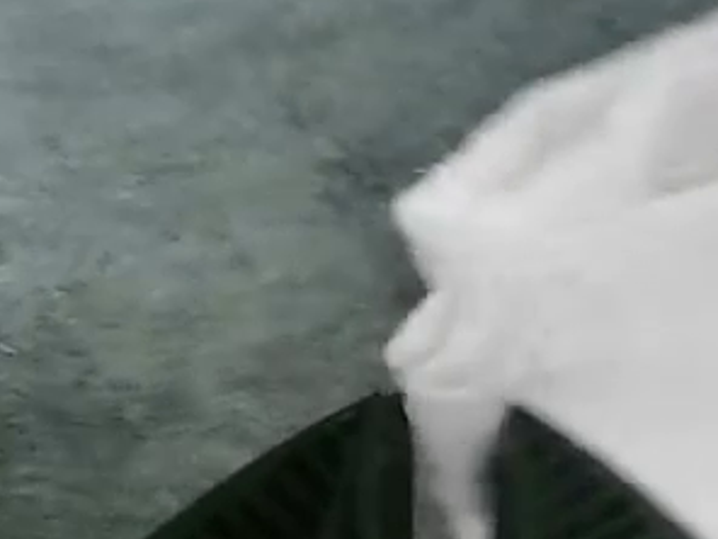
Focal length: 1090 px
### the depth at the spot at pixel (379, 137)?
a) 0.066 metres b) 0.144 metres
b

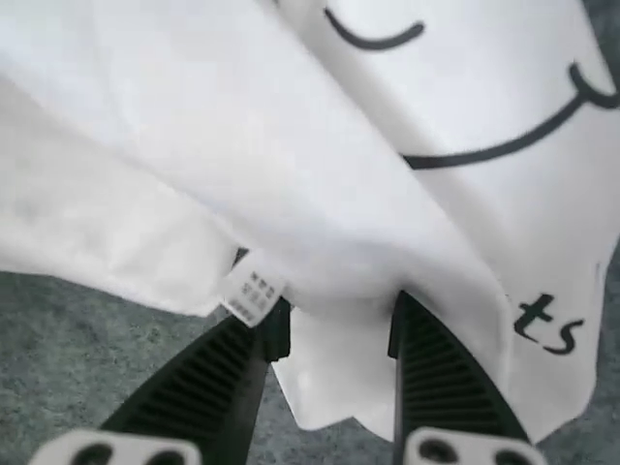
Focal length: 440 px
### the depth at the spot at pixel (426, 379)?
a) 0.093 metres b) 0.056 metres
a

